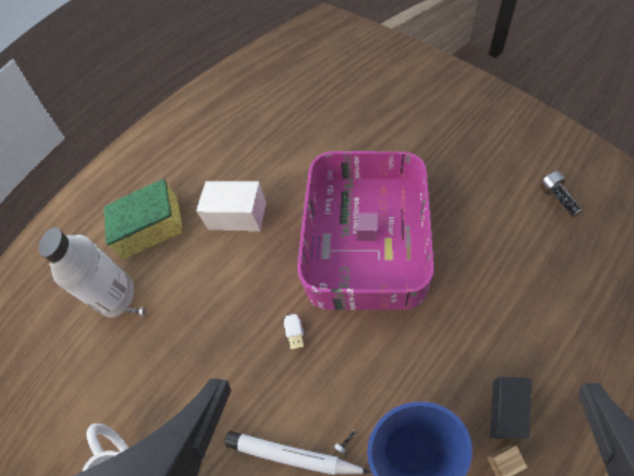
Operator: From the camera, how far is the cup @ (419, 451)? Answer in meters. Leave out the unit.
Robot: 0.301
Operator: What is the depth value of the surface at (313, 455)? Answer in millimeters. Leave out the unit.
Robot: 304
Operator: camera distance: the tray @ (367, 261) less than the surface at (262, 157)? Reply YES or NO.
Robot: YES.
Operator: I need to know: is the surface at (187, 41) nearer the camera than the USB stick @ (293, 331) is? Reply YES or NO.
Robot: NO.
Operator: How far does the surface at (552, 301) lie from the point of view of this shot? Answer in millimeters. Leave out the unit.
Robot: 350
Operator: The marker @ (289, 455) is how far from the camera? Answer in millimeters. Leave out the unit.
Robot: 305
